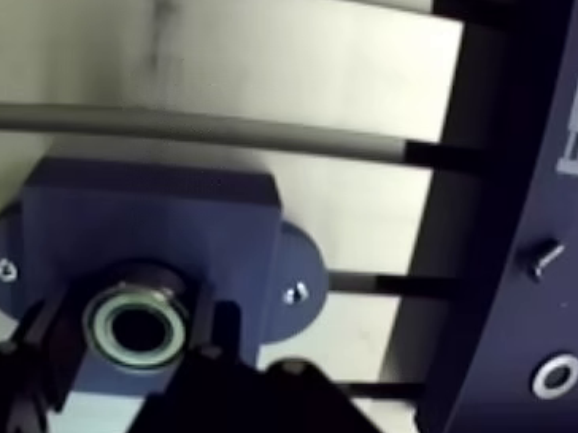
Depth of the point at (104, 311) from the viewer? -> Roughly 16.6 centimetres from the viewpoint.
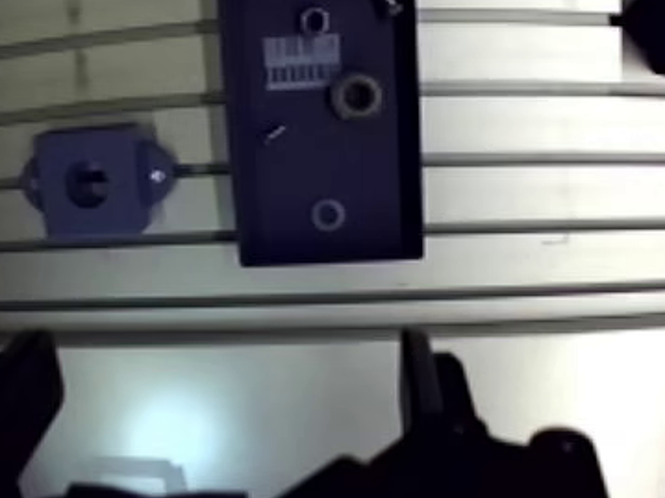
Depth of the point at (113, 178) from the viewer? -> Roughly 47.3 centimetres from the viewpoint.
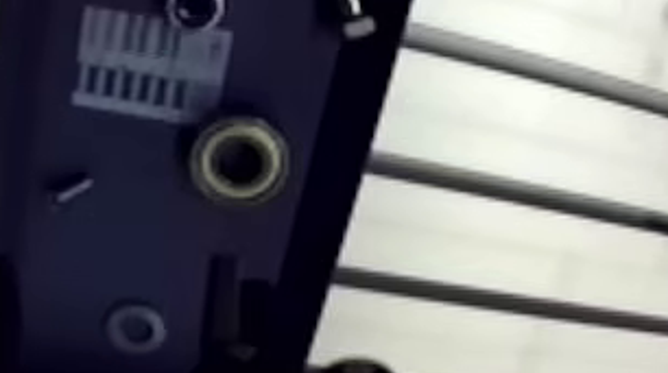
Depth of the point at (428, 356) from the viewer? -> Roughly 35.5 centimetres from the viewpoint.
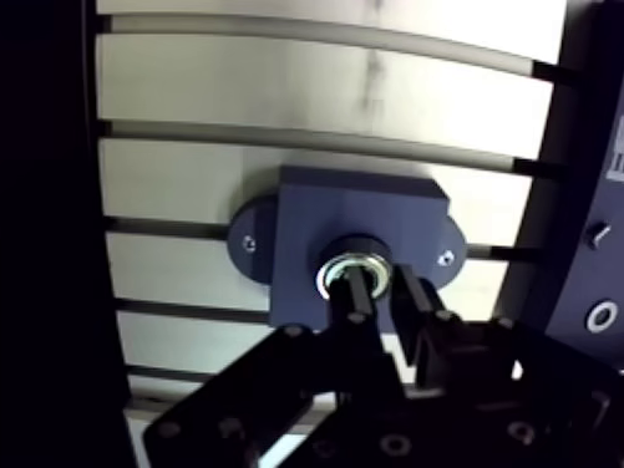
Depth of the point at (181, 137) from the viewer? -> Roughly 21.5 centimetres from the viewpoint.
